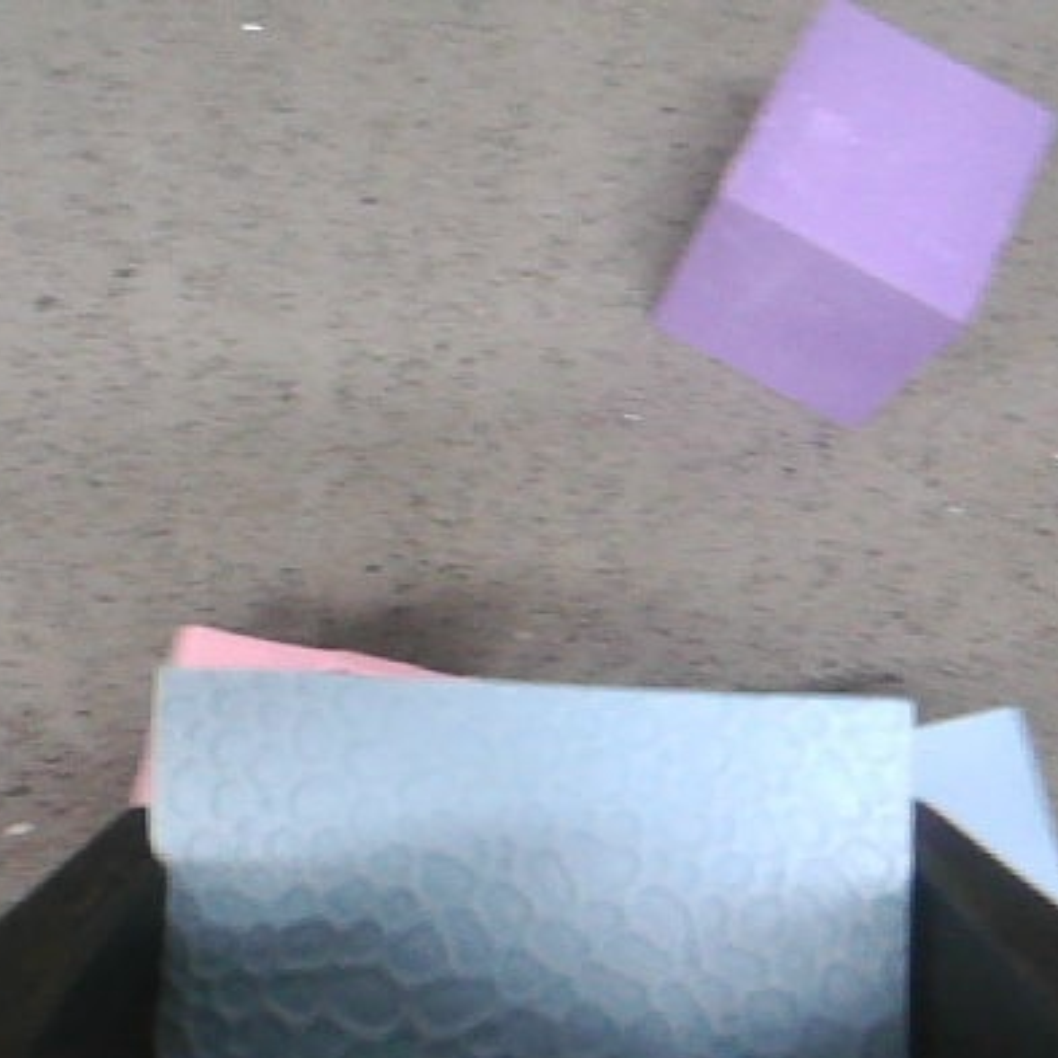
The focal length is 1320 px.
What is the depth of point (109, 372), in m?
0.31
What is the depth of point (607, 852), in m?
0.10
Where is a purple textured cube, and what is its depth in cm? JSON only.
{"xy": [868, 208], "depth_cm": 28.3}
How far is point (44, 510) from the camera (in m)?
0.30
